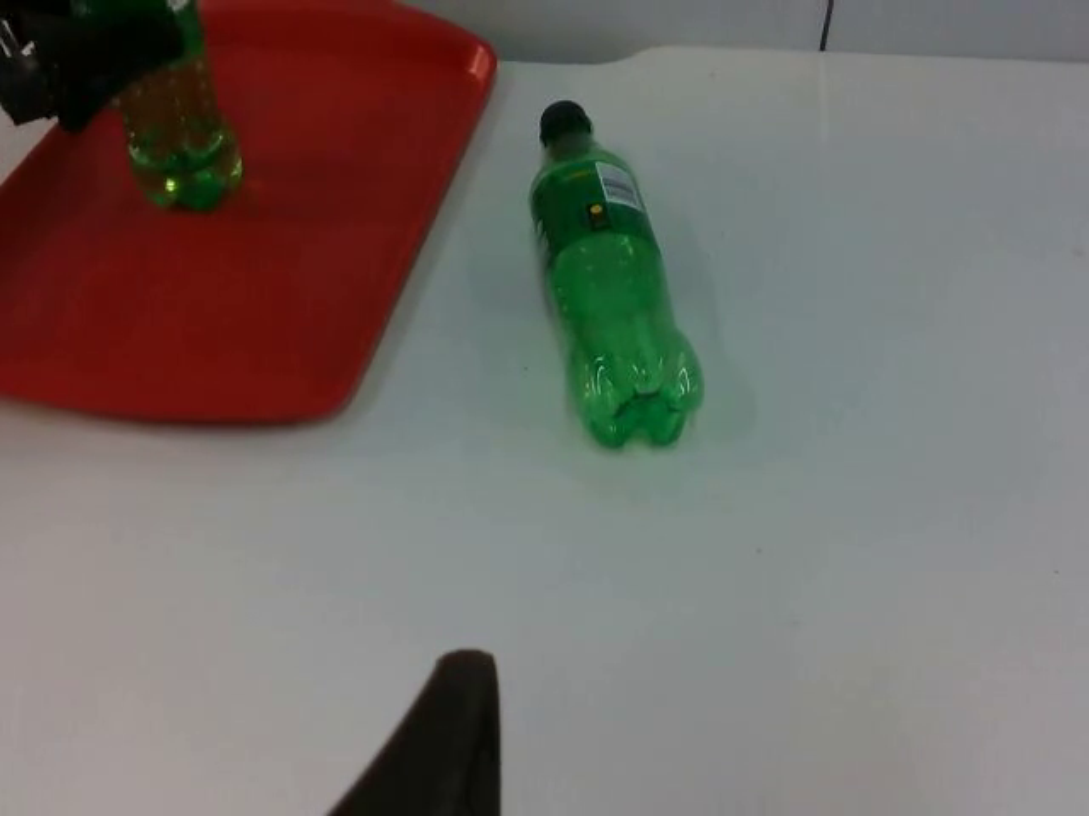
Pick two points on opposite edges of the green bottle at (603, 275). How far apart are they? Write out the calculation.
Real span ≈ 5.7 cm
Edges: (552, 293), (661, 256)
Span in pixels = √((661 - 552)² + (293 - 256)²) = 115 px
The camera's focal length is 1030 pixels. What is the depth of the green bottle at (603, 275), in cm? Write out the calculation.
Distance = focal length · real span / span in pixels = 1030 · 5.7 / 115 = 51.1 cm
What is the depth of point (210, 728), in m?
0.41
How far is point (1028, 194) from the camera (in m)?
0.60
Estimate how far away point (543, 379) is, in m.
0.53
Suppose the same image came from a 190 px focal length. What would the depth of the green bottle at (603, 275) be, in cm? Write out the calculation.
Distance = focal length · real span / span in pixels = 190 · 5.7 / 115 = 9.4 cm
